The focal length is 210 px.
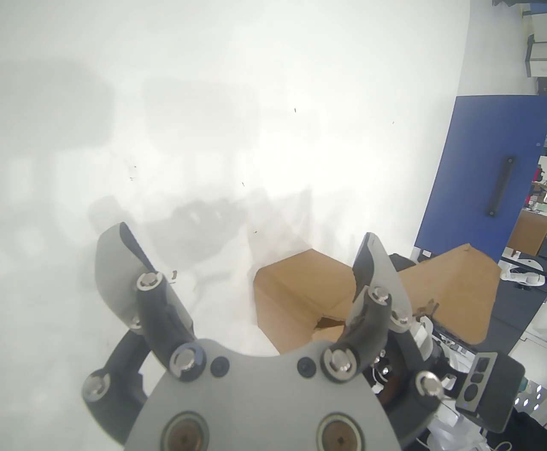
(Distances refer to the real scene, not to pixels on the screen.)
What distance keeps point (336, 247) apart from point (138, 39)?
0.906 feet

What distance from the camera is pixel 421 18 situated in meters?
0.230

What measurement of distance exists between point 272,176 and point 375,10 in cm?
20.3

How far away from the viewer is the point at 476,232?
456 mm

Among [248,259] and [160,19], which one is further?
[248,259]

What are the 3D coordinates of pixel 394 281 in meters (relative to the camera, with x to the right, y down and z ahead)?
(0.060, 0.026, 0.094)

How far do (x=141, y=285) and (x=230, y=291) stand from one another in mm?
127

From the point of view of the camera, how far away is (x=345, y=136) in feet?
0.723

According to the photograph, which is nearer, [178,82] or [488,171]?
[178,82]

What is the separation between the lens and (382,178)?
0.957 feet

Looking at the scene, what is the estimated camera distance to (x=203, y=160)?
14.5 centimetres

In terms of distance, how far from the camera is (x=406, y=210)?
1.241 feet

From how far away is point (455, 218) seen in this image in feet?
1.584

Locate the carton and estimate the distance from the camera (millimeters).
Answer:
[299,295], 170 millimeters

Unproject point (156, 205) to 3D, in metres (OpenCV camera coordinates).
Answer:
(-0.074, -0.013, 0.136)

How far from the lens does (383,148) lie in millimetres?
270

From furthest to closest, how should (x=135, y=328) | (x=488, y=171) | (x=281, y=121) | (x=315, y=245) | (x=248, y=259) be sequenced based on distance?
(x=488, y=171), (x=315, y=245), (x=248, y=259), (x=281, y=121), (x=135, y=328)

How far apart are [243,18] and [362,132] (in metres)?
0.168
